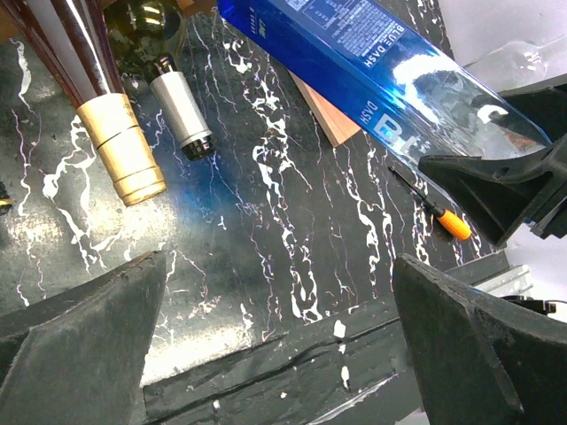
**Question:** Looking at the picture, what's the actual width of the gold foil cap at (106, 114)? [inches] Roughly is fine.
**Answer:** Maybe 1 inch.

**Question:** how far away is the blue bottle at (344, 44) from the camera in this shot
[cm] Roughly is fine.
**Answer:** 26 centimetres, roughly.

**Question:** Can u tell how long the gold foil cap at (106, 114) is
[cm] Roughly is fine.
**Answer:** 6 centimetres or so.

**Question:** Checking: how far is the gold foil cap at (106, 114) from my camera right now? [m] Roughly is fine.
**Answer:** Maybe 0.22 metres.

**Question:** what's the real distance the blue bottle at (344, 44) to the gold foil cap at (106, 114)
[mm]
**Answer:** roughly 162 millimetres

